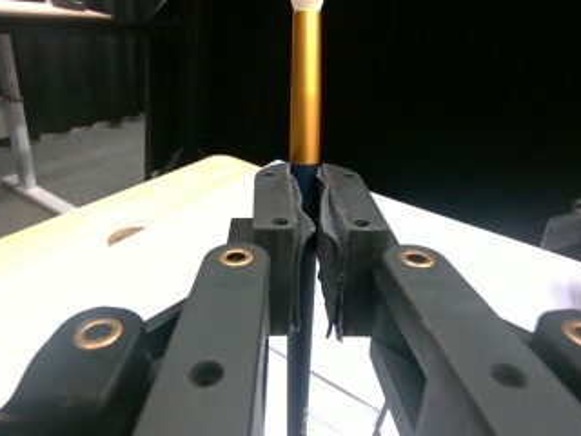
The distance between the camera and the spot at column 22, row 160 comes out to 150 cm.
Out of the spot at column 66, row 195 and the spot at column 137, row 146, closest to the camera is the spot at column 66, row 195.
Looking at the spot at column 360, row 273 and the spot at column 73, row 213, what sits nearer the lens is the spot at column 360, row 273.
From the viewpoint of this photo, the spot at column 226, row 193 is 45 cm away.
